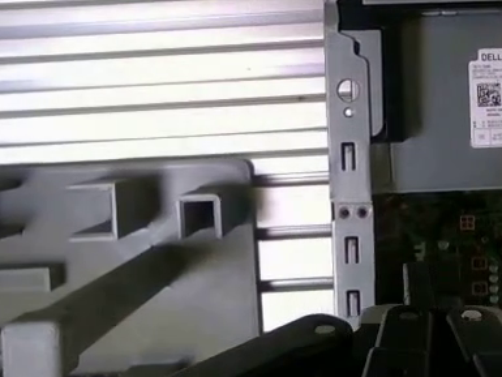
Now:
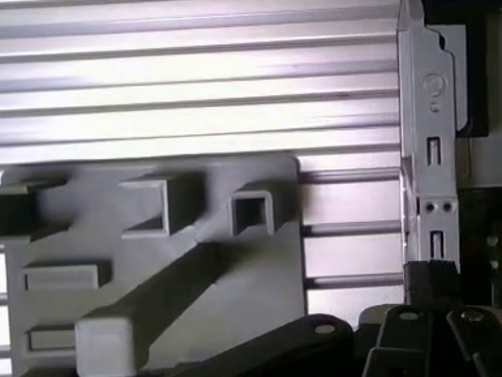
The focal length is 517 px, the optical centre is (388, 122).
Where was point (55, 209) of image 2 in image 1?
[9, 212]
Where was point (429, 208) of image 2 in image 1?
[344, 213]
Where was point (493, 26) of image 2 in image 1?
[411, 31]
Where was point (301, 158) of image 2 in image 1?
[255, 161]
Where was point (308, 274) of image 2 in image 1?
[262, 277]
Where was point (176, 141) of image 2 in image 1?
[131, 144]
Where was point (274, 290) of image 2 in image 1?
[227, 292]
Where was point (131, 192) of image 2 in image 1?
[83, 195]
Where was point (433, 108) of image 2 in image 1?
[347, 114]
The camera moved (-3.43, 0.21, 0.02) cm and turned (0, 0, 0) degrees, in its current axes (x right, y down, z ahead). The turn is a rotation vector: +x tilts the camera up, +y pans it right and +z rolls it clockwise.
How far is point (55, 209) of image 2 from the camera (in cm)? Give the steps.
In image 1: (9, 212)
Lens distortion: too large to triangulate
Depth by eye ≈ 37.4 cm
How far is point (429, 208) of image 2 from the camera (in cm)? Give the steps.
In image 1: (344, 213)
Lens distortion: small
With the camera's turn undone = (344, 213) rotated by (0, 0, 0) degrees = (344, 213)
Parallax in x = 344 − 429 = -85 px
Pixels from centre = 344 − 388 = -44 px
Depth = (focal length × move right − pixels from centre × move ahead) / parallax = (517 × (-3.43) − (-44) × 0.02) / (-85) = (-1773.31 − (-0.88)) / (-85) = -1772.43 / (-85) = 20.9 cm
